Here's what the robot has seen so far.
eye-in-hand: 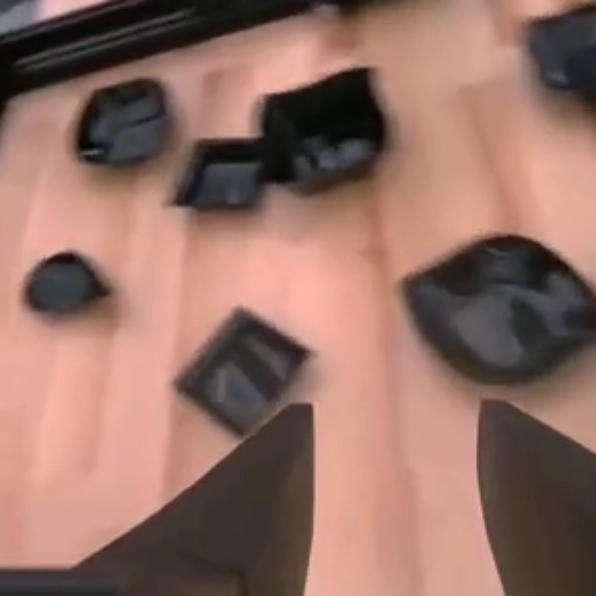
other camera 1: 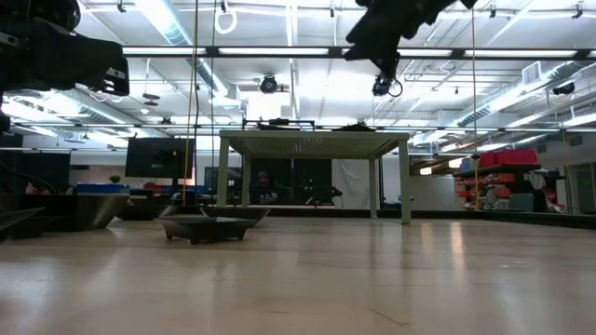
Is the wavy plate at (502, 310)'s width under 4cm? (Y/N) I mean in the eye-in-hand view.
N.
